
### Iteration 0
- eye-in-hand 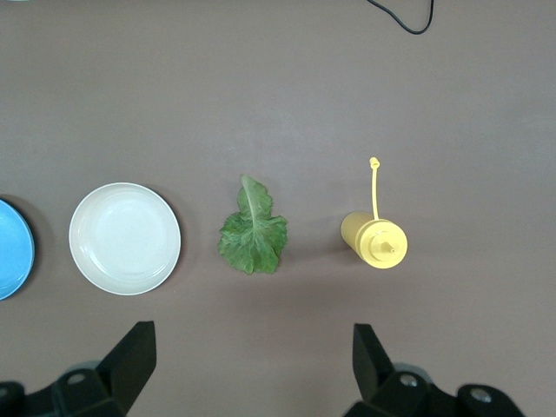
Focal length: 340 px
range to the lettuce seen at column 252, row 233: 0.580m
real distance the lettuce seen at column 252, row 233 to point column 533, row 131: 0.513m
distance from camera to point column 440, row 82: 0.568m

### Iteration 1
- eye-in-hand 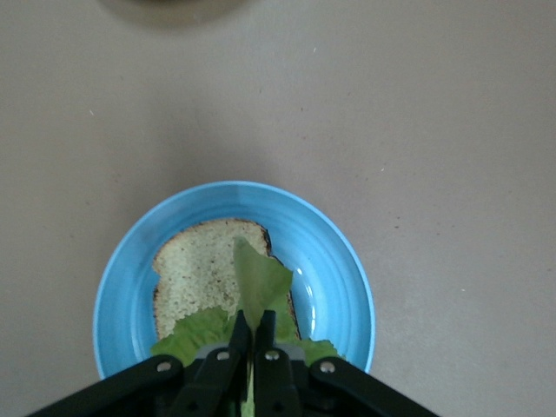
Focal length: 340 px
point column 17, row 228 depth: 0.280m
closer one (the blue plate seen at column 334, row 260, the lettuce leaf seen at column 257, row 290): the lettuce leaf
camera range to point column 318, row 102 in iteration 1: 0.278m
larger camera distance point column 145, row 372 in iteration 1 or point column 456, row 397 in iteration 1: point column 456, row 397 in iteration 1
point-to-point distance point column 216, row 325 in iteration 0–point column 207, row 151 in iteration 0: 0.315m
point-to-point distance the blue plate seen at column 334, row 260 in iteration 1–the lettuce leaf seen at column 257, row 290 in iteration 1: 0.097m
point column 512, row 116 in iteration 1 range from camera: 0.266m
